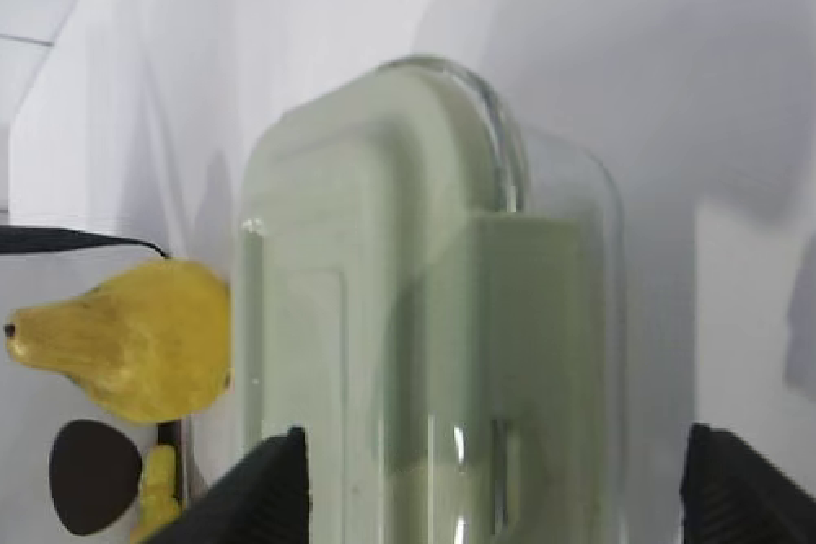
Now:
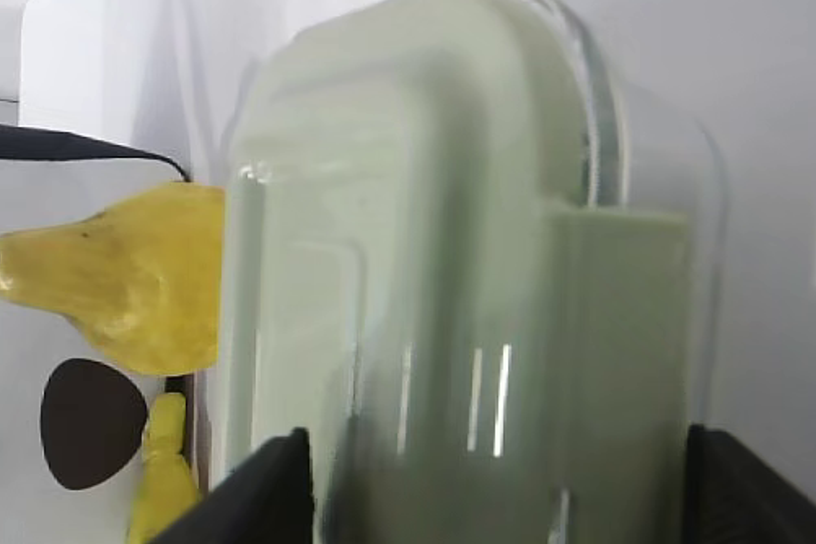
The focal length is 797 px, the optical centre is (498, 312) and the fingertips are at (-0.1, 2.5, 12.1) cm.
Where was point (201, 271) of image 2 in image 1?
[181, 328]
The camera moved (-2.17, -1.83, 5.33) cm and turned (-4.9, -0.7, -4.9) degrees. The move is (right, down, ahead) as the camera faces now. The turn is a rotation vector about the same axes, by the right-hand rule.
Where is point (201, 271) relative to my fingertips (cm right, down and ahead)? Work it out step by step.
Match in image 1: (181, 328)
Lens distortion: small
With the camera's turn undone = (181, 328) rotated by (4.9, 0.7, 4.9) degrees = (194, 233)
Parallax in y = 233 - 271 = -38 px
Pixels from centre = 233 - 312 = -79 px
Depth = (focal length * move down - pixels from centre * move ahead) / parallax = (797 * (-1.83) - (-79) * 5.33) / (-38) = (-1458.51 - (-421.07)) / (-38) = -1037.44 / (-38) = 27.3 cm
Right of the camera = (x - centre x) * depth / focal length = (201 - 498) * 27.3 / 797 = -10.2 cm
Down from the camera = (y - centre y) * depth / focal length = (271 - 312) * 27.3 / 797 = -1.4 cm
From the fingertips = (right, down, depth) - fingertips = (-10.2, -1.4, 27.3) - (-0.1, 2.5, 12.1) = (-10.1, -3.9, 15.2) cm
Between the fingers? no
